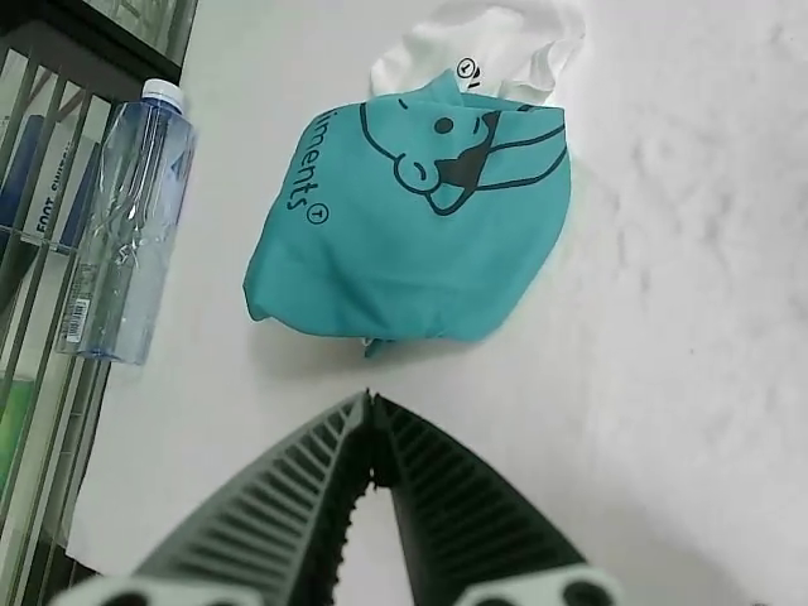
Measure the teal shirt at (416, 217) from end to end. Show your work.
True size ≈ 15.4 cm
Opposite edges: (288, 172), (543, 263)
Size in pixels = √((543 - 288)² + (263 - 172)²) = 271 px
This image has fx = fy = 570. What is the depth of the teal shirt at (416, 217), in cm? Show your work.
Depth = focal length · true size / size in pixels = 570 · 15.4 / 271 = 32.4 cm
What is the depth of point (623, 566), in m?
0.245
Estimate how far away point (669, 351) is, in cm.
25.5
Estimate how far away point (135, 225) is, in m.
0.464
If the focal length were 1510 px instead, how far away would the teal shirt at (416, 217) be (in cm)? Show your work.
Depth = focal length · true size / size in pixels = 1510 · 15.4 / 271 = 85.8 cm
